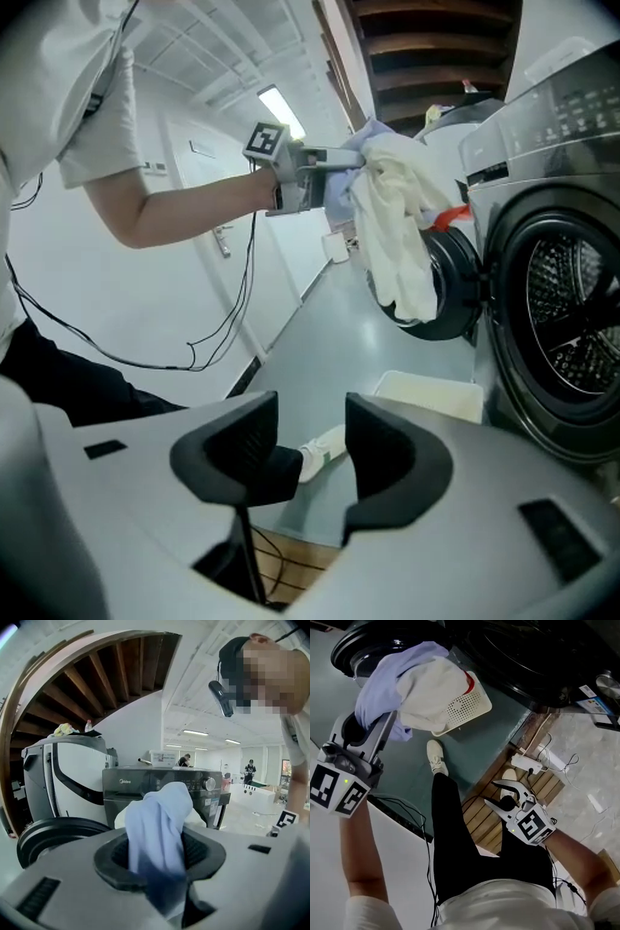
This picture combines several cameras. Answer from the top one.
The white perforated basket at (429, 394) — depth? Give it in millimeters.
578 millimeters
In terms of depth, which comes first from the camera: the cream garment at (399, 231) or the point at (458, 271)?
The cream garment at (399, 231)
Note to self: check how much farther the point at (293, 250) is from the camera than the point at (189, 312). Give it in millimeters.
1590 millimeters
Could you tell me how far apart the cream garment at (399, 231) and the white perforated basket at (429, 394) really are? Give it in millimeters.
647 millimeters
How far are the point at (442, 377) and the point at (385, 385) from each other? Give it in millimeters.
308 millimeters
